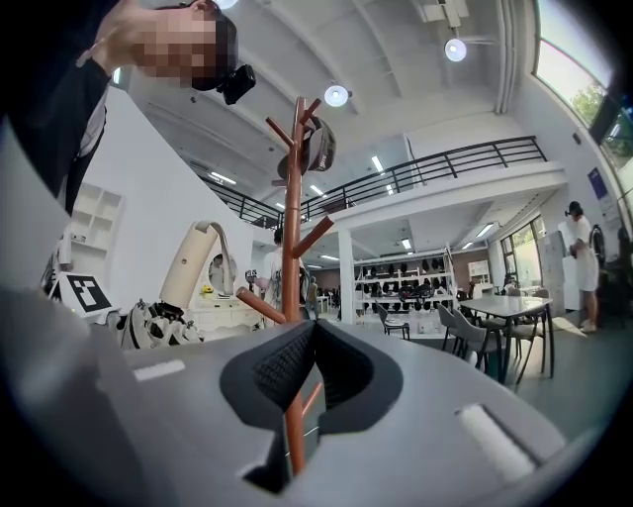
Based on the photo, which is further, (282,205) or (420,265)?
(282,205)

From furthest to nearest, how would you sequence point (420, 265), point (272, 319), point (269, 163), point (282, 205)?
point (282, 205), point (269, 163), point (420, 265), point (272, 319)

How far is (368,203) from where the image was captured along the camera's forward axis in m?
3.112

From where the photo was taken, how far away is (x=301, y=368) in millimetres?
84

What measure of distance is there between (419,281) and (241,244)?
3546 mm

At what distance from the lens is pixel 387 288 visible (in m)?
3.166

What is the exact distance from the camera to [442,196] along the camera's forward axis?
2.255m

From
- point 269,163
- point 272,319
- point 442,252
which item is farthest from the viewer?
point 269,163

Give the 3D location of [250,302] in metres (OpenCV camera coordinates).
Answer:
(-0.094, 0.077, 0.195)

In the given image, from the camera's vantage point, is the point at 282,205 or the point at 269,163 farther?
the point at 282,205

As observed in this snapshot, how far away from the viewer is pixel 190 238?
0.129m

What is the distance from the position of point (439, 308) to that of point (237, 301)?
2.753m

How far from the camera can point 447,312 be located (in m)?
1.329

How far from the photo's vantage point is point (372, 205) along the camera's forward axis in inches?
120.02

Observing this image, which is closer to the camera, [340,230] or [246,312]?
[246,312]

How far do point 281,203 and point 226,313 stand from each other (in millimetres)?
5398

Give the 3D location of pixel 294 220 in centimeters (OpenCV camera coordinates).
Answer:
(-4.4, -5.5, 28.5)

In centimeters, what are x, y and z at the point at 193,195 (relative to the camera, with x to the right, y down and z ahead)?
(-175.4, -75.1, 169.6)

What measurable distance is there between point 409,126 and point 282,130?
503.0 centimetres

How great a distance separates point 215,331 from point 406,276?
11.750 ft

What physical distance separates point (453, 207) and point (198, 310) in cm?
439.8

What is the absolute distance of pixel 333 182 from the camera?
5.334m

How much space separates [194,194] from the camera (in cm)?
171.4
